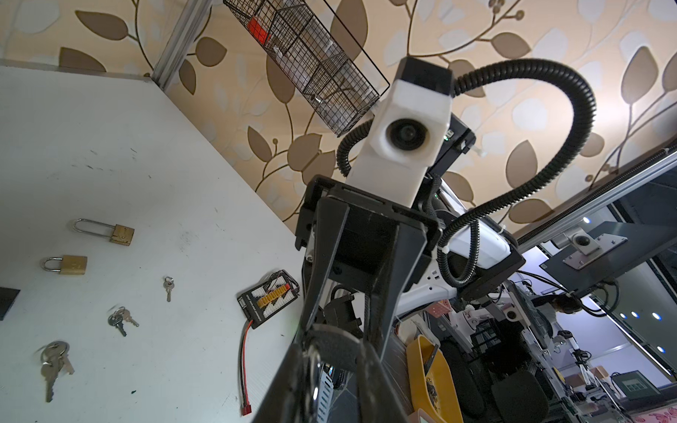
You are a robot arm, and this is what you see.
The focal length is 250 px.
range to point (605, 271): 0.547 metres
camera distance difference point (246, 102) vs point (147, 307): 0.366 metres
point (321, 252) observed depth: 0.142 metres
depth to point (413, 112): 0.115 metres
point (90, 7) depth: 0.490 metres
measured depth of point (360, 114): 0.616 metres
